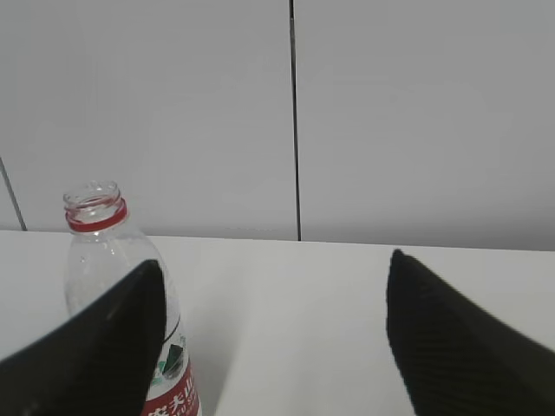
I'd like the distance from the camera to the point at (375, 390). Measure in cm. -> Looking through the camera, the point at (375, 390) is about 37.0 centimetres away.
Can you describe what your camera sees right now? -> A clear plastic bottle stands on a white surface in front of pale grey panels, with two dark gripper fingers at the lower edge of the view.
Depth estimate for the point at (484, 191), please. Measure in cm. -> The z-distance from the camera to the point at (484, 191) is 53.0 centimetres.
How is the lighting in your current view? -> Fairly even, slightly dim indoor light
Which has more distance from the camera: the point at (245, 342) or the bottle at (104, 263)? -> Between the bottle at (104, 263) and the point at (245, 342), the greater distance from the camera belongs to the point at (245, 342).
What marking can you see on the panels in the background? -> A thin dark vertical seam
